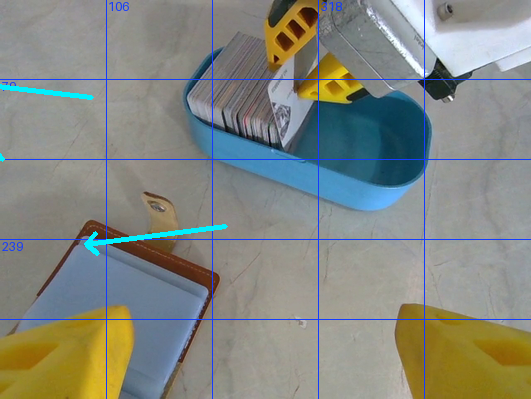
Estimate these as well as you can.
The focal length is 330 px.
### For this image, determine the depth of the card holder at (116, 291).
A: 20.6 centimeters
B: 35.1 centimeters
A: 20.6 centimeters

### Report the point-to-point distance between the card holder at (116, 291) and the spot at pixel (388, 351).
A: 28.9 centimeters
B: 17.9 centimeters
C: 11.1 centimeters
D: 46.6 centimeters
B: 17.9 centimeters

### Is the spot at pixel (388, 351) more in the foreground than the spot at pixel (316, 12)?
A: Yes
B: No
B: No

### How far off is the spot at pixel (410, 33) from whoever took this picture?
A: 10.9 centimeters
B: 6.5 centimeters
A: 10.9 centimeters

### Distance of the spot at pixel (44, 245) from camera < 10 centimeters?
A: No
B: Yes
A: No

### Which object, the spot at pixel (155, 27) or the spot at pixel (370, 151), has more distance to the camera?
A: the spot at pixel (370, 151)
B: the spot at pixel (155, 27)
B: the spot at pixel (155, 27)

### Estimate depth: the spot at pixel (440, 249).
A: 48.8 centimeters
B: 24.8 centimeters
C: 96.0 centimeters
B: 24.8 centimeters

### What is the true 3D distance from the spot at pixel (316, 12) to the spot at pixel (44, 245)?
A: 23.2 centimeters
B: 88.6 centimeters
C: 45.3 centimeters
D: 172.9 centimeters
A: 23.2 centimeters

